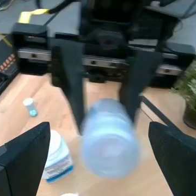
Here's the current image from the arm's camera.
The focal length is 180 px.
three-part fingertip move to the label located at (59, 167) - 1.7 inches left; 4.6 inches down; 3.9 inches forward
